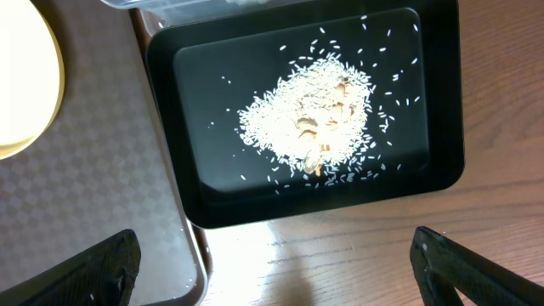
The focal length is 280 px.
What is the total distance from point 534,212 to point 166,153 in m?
0.423

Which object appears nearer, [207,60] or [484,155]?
[207,60]

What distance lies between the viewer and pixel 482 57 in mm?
283

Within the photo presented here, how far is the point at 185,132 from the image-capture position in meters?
0.288

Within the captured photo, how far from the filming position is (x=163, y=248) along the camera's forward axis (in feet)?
1.031

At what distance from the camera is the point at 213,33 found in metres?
0.262

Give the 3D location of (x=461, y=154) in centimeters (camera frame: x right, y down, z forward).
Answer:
(18.5, 0.2, 26.2)

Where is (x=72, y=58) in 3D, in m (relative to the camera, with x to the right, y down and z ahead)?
(-0.197, -0.094, 0.273)

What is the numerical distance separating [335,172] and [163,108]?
18.7 cm

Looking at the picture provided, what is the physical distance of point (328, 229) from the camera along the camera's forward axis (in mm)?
317

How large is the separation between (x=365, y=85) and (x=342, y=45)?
0.047 m

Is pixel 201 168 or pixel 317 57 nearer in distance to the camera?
pixel 317 57

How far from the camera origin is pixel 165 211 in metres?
0.306

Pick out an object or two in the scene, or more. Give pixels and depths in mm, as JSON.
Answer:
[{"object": "rice scraps", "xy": [310, 123], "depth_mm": 281}, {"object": "black tray", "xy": [425, 184], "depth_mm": 286}]

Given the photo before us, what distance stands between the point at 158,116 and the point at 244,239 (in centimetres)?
16.4

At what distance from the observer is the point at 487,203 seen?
0.314 m

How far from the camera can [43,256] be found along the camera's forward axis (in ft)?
1.030

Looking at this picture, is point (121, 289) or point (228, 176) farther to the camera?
point (228, 176)
